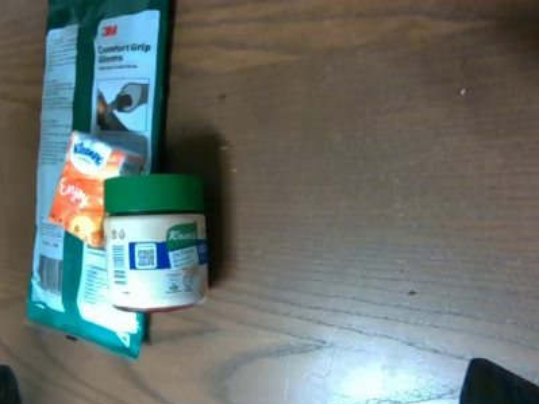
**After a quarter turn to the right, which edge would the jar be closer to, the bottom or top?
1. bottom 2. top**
2. top

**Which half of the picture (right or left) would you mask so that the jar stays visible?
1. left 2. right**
2. right

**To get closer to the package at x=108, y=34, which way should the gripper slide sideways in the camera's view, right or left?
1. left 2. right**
1. left

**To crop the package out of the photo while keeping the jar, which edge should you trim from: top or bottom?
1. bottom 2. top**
2. top

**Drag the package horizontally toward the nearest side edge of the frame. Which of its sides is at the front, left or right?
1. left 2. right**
1. left

